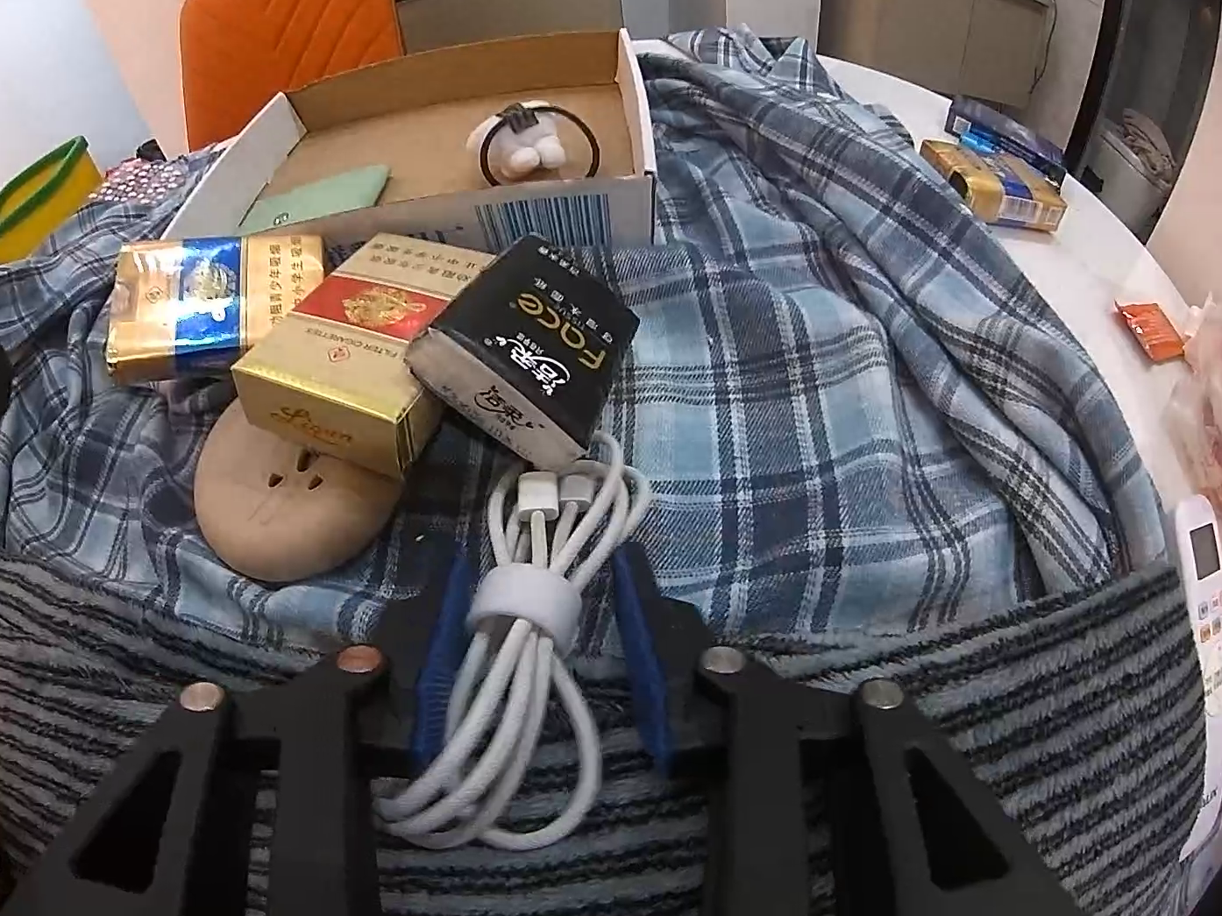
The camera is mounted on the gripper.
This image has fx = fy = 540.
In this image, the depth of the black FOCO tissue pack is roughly 13.3 cm.
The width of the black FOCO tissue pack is 4.7 cm.
